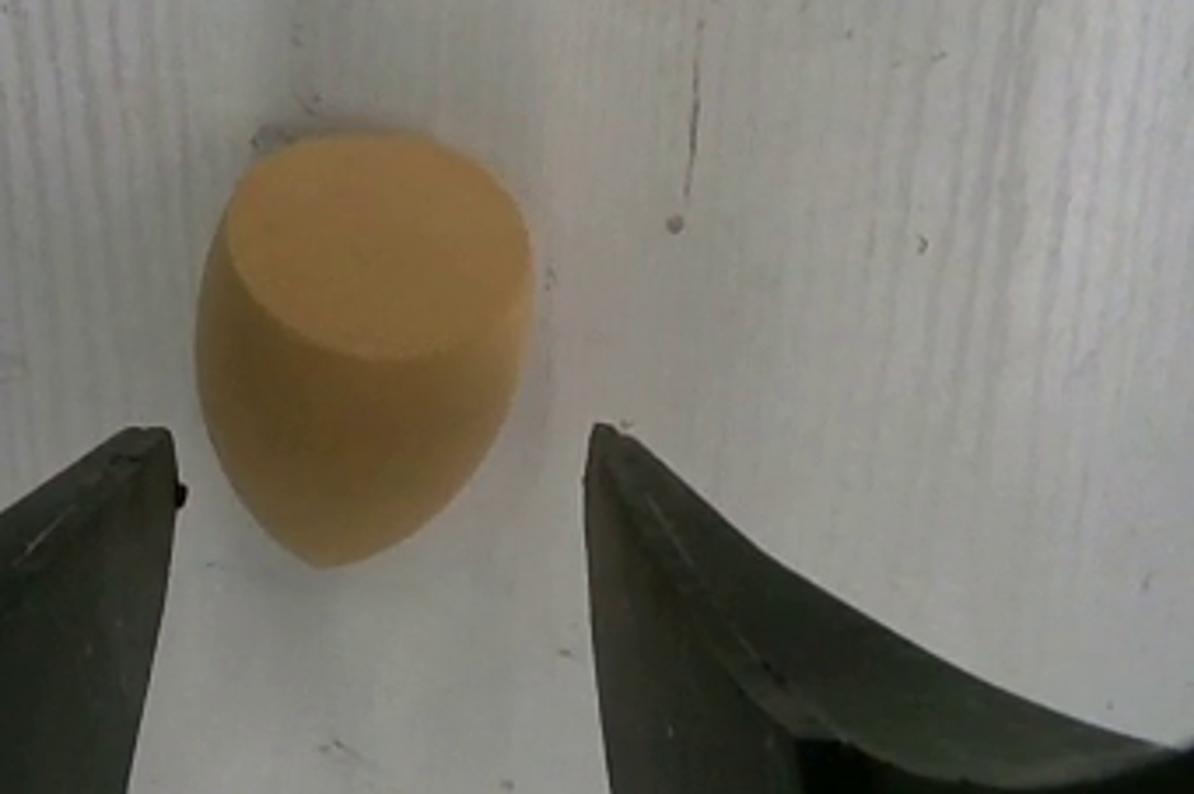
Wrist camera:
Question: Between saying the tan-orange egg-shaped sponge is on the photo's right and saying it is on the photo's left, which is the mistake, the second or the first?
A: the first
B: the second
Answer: A

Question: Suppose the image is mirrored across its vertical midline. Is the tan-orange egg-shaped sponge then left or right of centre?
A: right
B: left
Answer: A

